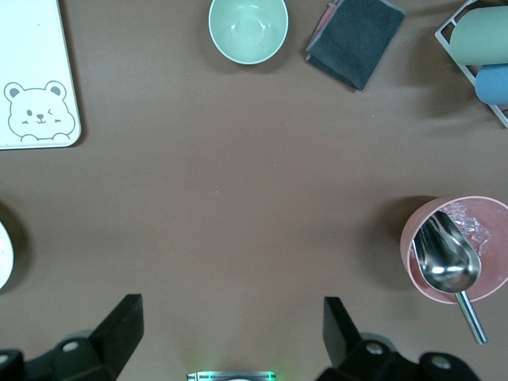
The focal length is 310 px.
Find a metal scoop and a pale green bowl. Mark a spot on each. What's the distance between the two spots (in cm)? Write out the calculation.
Metal scoop: pixel (448, 261), depth ~ 53.3 cm
Pale green bowl: pixel (248, 28), depth ~ 49.6 cm
Difference across the image ~ 52.3 cm
Depth difference = 53.3 - 49.6 = 3.7 cm
Total distance = sqrt(difference across the image**2 + depth difference**2) = sqrt(52.3**2 + 3.7**2) = 52.4 cm
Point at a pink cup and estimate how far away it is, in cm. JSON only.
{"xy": [490, 212], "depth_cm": 52.9}
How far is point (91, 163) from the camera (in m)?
0.555
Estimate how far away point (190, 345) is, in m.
0.650
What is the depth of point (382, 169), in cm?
56.7
